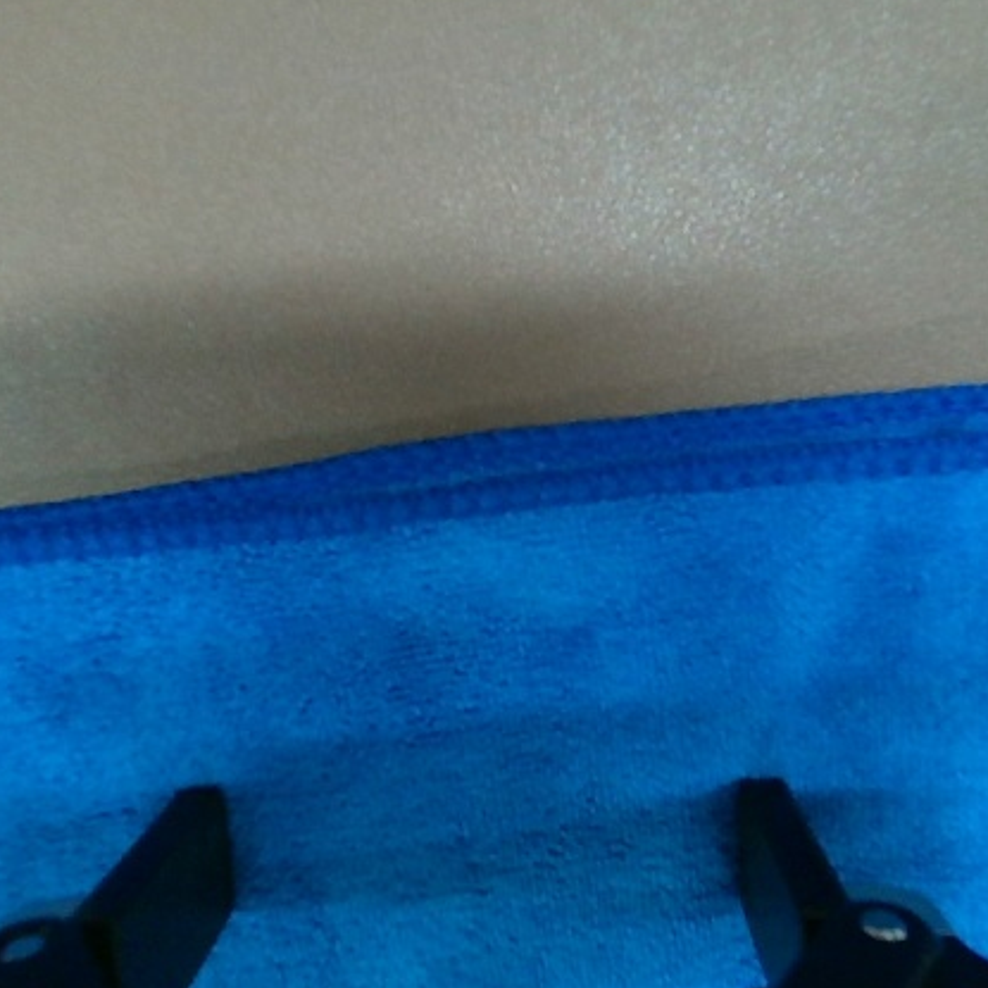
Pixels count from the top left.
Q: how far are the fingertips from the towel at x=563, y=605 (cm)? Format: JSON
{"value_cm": 5.0}

